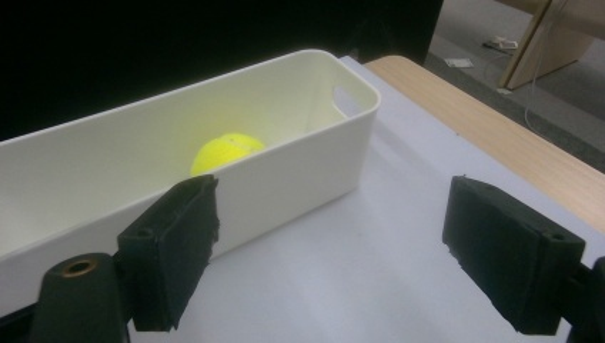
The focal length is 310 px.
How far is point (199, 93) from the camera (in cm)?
24.2
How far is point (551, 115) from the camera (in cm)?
136.7
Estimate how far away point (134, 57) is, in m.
1.063
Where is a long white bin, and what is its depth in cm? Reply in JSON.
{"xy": [314, 163], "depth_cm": 22.2}
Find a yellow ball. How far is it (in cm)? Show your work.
Pixel: (227, 152)
Edges: (193, 162), (254, 138)
Size in the image = √((254 − 193)² + (162 − 138)²) = 66 px
Physical size ≈ 5.1 cm
Depth = focal length × physical size ÷ size in the image = 310 × 5.1 ÷ 66 = 24.0 cm
